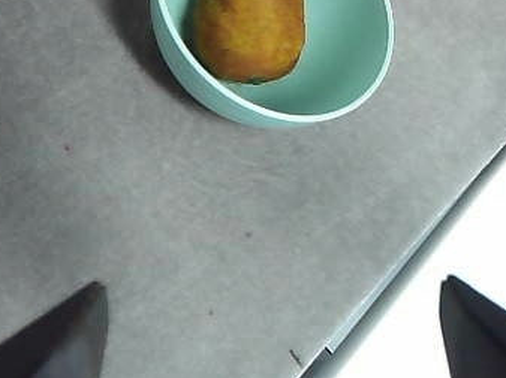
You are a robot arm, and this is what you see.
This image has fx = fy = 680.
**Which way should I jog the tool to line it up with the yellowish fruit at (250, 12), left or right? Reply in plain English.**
With respect to the fingers, the yellowish fruit at (250, 12) is located on the left.

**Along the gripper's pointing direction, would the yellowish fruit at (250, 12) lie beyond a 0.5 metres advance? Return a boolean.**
false

